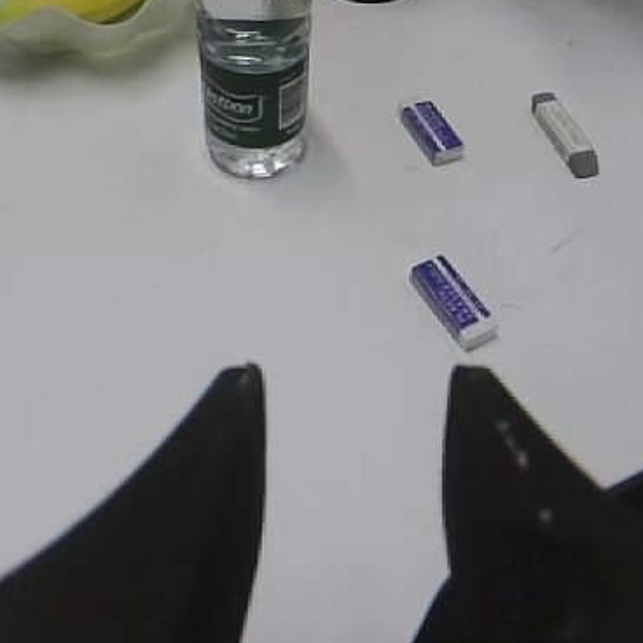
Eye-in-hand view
Question: What's the blue-and-white eraser at (x=463, y=315)'s width?
[a] 22 mm [b] 10 mm
Answer: a

Question: Let me know the length of the blue-and-white eraser at (x=463, y=315).
[a] 125 mm [b] 51 mm [c] 80 mm
Answer: b

